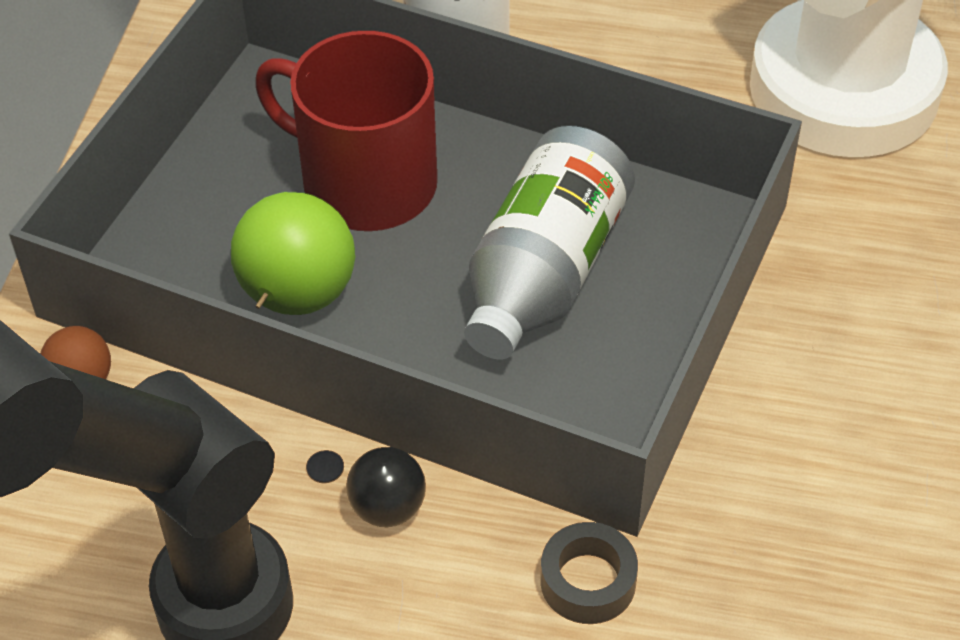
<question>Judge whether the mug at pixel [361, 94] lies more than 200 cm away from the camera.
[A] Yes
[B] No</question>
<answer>B</answer>
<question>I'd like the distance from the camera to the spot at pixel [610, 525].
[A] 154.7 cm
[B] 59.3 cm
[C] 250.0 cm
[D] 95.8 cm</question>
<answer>D</answer>
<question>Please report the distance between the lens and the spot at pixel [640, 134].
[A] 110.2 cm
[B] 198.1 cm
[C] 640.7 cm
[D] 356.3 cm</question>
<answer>A</answer>
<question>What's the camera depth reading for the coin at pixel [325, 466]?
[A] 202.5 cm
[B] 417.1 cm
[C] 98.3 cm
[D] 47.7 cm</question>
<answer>C</answer>
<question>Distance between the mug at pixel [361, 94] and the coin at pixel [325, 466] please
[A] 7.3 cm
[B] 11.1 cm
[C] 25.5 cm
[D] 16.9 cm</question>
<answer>C</answer>
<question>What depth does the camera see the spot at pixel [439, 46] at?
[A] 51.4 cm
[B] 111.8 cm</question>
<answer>B</answer>
